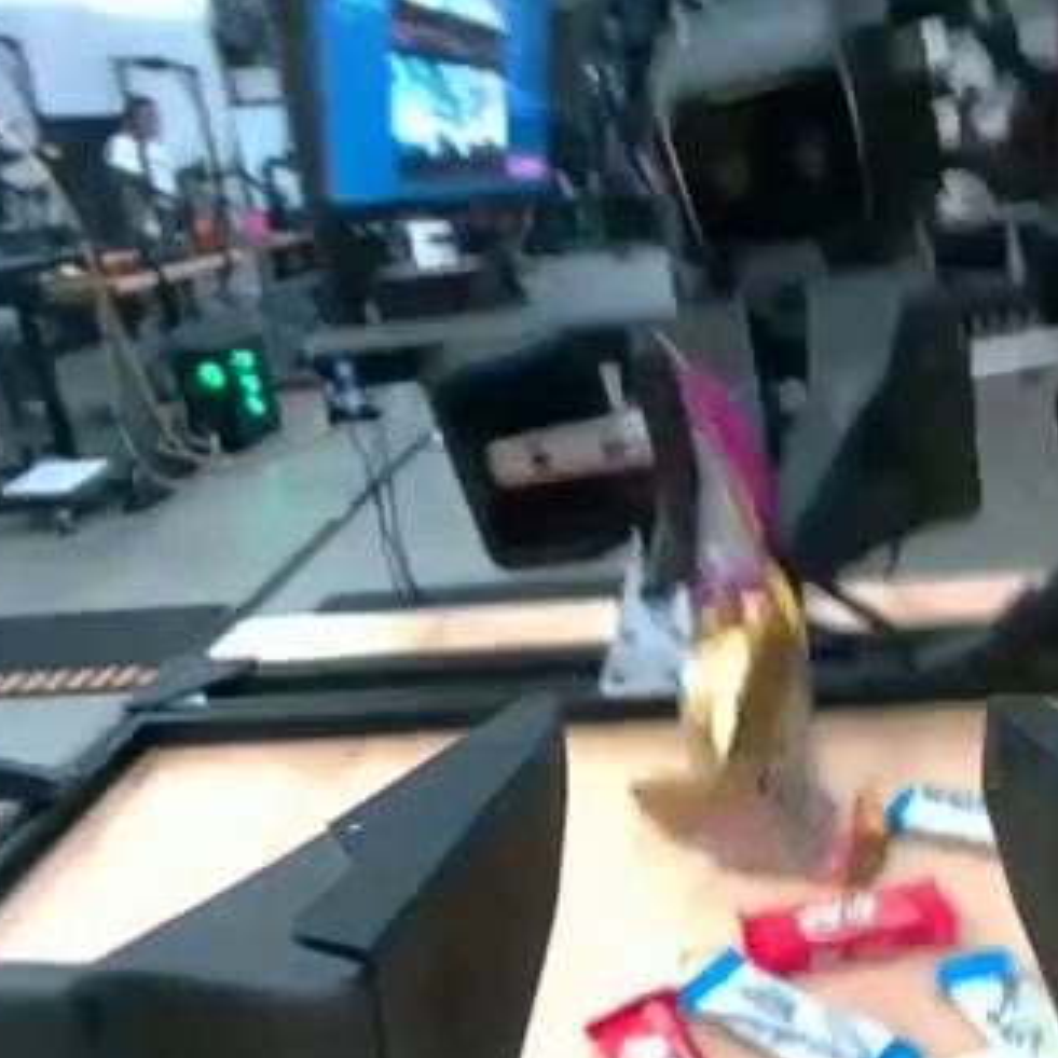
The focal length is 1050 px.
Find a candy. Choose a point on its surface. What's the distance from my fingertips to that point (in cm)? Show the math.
Where the fingertips would meet: pixel (780, 762), depth ≈ 11.0 cm
Candy: pixel (888, 920), depth ≈ 42.5 cm
Ahead = object depth - fingertip depth = 42.5 - 11.0 = 31.5 cm
Right of the fingertips ≈ 7.3 cm
Down from the fingertips ≈ 12.0 cm
Distance = √(ahead² + right² + down²) = √(31.5² + 7.3² + 12.0²) = 34.5 cm
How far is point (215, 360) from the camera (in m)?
4.75
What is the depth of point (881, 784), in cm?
52.9
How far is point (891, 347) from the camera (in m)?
0.21
